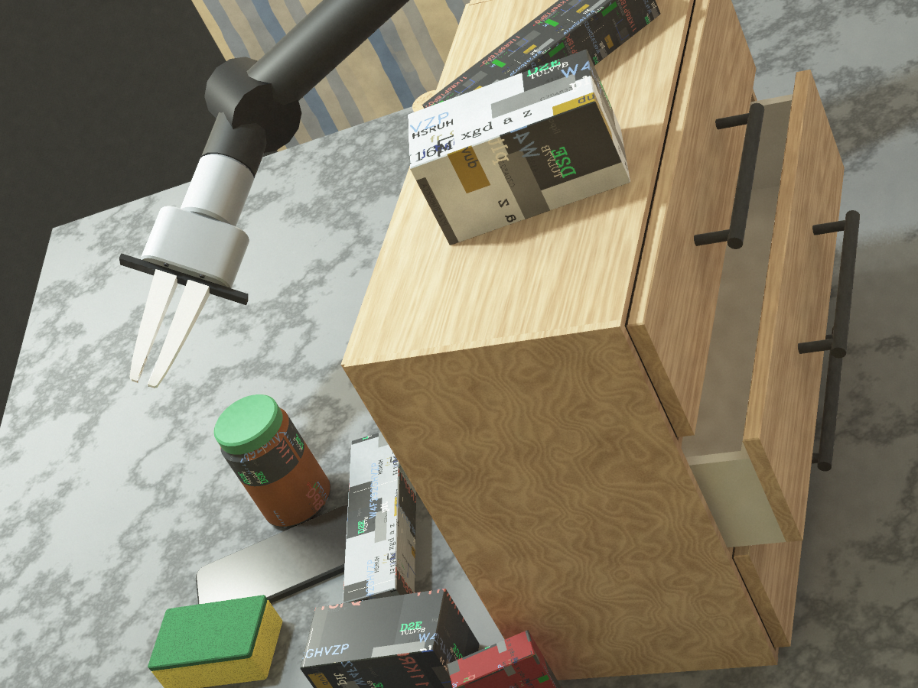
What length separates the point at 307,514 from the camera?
1.784 meters

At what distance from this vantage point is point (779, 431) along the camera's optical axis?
4.471 ft

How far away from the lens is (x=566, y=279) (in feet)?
4.305

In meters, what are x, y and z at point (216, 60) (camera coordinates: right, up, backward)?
(-0.539, 0.631, -4.387)

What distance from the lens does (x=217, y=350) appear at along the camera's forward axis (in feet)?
6.706

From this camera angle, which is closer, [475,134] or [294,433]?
[475,134]

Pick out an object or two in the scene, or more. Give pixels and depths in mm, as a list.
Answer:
- sponge [216, 643]: 1670 mm
- jar [271, 460]: 1739 mm

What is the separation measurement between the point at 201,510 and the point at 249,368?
0.190m

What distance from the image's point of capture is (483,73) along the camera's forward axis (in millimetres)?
1466

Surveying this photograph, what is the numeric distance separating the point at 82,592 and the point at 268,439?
264 millimetres

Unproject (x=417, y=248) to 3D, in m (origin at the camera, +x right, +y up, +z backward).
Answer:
(-0.030, 0.068, -1.404)

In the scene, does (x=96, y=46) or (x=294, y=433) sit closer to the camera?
(x=294, y=433)

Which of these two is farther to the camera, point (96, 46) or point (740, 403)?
point (96, 46)

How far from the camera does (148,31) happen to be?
461.7 cm

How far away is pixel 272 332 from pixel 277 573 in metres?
0.356

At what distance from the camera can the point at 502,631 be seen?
151.3 centimetres

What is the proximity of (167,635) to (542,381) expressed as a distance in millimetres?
548

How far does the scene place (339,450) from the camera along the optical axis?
1.850m
